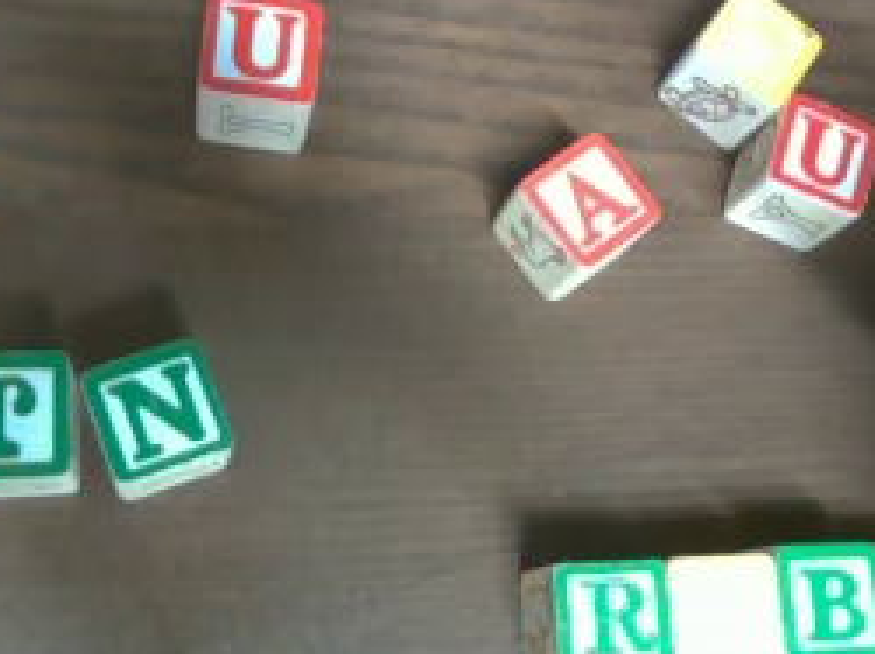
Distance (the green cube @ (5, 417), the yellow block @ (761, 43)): 22.8 cm
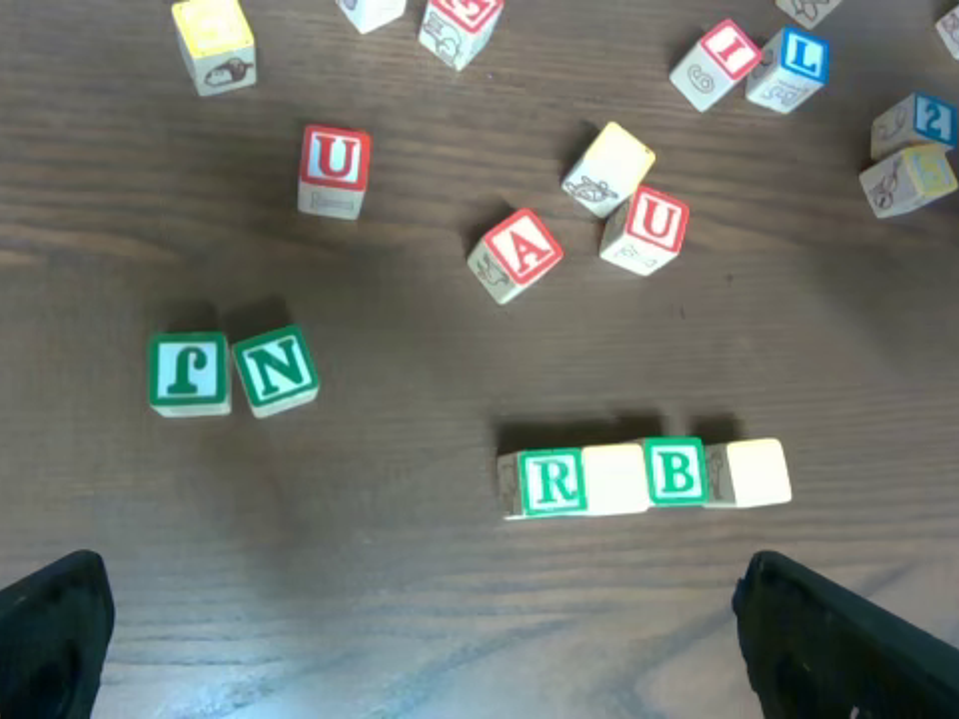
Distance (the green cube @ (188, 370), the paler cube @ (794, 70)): 36.2 cm
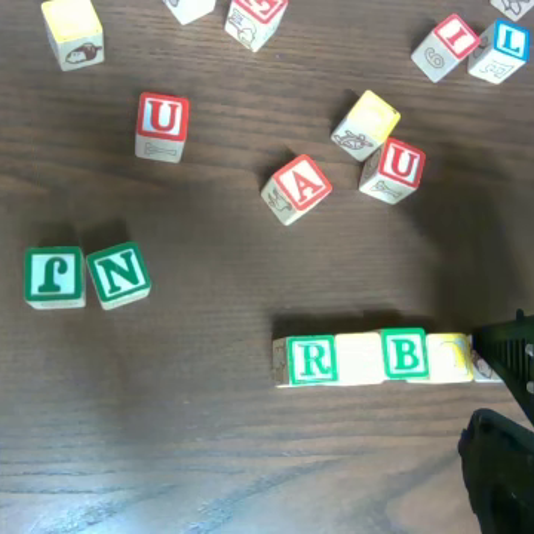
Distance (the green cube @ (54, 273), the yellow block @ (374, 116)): 22.7 cm
